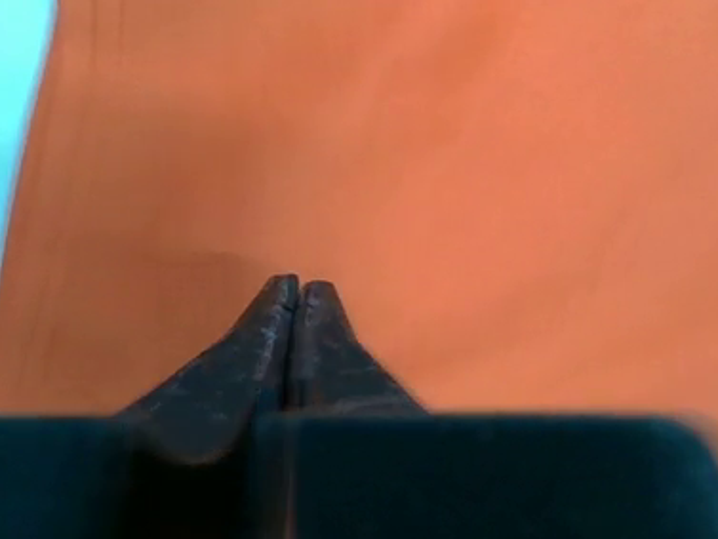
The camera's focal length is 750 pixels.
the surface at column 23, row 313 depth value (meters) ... 0.199
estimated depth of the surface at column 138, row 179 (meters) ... 0.198
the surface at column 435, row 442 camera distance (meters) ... 0.042
